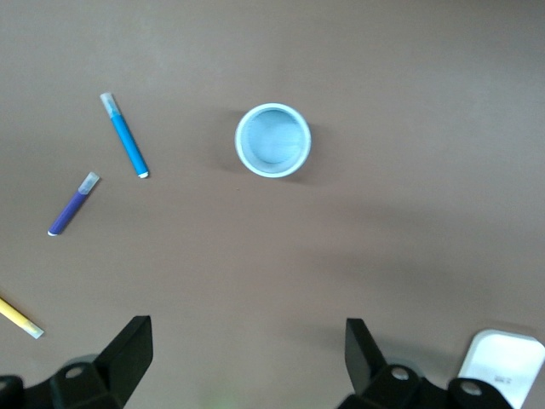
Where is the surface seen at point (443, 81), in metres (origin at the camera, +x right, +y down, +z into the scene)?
(0.243, -0.179, 0.470)

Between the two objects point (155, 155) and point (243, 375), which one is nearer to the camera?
point (155, 155)

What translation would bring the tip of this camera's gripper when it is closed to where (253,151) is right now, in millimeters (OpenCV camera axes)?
(-21, -142, 336)

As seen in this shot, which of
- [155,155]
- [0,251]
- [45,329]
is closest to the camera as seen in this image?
[155,155]

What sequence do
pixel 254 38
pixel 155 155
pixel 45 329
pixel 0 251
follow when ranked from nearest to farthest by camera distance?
pixel 254 38, pixel 155 155, pixel 0 251, pixel 45 329

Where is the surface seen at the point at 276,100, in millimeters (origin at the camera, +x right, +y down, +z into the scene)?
(3, -155, 485)

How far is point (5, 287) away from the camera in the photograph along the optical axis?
1.901 ft

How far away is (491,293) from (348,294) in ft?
0.79

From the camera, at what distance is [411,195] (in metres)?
0.51

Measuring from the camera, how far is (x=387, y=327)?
57.3 cm

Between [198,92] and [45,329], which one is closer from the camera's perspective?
[198,92]

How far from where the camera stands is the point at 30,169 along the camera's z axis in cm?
52.4

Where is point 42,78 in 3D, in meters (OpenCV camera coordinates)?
(-0.348, -0.190, 0.488)

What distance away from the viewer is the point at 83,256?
0.56m

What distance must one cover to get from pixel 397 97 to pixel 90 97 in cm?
45.6

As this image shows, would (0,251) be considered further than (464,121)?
Yes

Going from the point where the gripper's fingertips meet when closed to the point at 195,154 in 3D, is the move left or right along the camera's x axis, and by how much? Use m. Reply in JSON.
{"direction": "left", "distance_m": 0.111}

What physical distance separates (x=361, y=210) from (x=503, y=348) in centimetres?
35.2

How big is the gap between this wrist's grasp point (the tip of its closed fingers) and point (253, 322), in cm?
44.2

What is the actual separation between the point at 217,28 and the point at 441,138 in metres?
0.36

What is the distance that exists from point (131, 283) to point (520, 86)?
68.2 centimetres

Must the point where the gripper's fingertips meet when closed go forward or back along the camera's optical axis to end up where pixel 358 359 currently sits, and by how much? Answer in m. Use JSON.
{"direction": "back", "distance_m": 0.038}

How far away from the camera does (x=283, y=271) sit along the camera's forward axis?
553 mm

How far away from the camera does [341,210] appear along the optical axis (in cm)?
52.4

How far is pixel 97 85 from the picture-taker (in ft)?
1.60

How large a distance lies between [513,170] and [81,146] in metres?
0.67

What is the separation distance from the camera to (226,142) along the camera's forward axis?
503 millimetres
